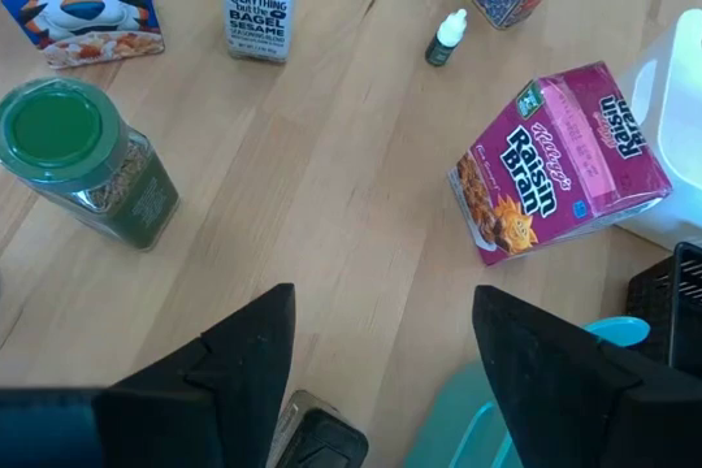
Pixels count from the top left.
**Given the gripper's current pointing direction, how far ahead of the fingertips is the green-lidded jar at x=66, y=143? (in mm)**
64

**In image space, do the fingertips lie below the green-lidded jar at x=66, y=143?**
yes

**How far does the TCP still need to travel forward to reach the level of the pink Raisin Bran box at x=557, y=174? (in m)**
0.099

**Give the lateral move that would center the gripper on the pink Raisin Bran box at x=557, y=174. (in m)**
right by 0.087

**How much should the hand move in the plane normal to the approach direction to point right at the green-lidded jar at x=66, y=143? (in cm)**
left by 11.7; up by 3.2

